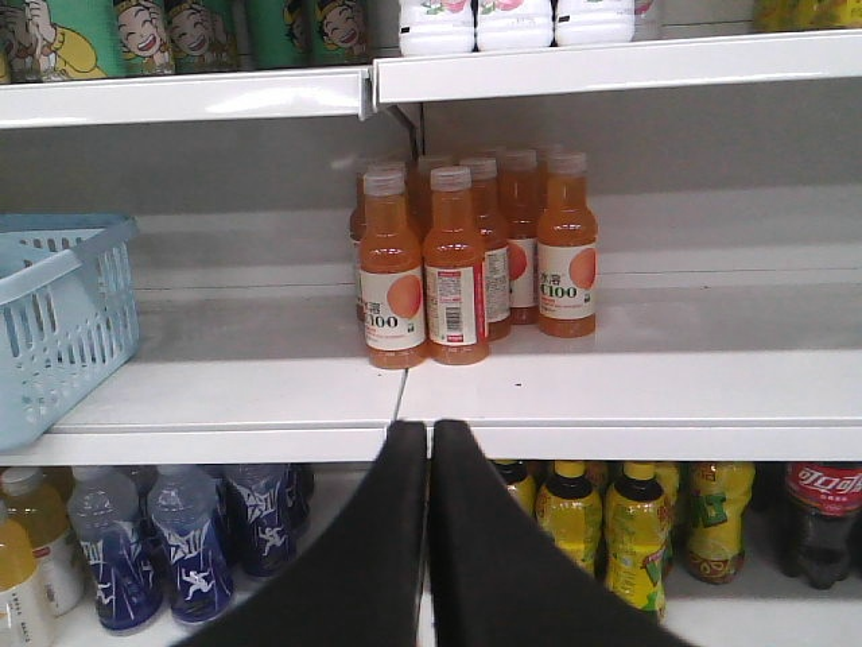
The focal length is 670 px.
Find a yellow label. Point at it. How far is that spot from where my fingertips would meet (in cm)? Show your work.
Where the fingertips would meet: pixel (429, 469), depth ≈ 12.0 cm
Yellow label: pixel (636, 526), depth ≈ 66.7 cm
Forward = object depth - fingertip depth = 66.7 - 12.0 = 54.7 cm
Right of the fingertips ≈ 20.6 cm
Down from the fingertips ≈ 19.2 cm
Distance = √(forward² + right² + down²) = √(54.7² + 20.6² + 19.2²) = 61.5 cm
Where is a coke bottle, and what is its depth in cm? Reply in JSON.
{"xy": [822, 491], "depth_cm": 71.3}
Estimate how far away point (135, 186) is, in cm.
88.8
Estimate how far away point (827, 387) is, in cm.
59.9
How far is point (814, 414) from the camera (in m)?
0.557
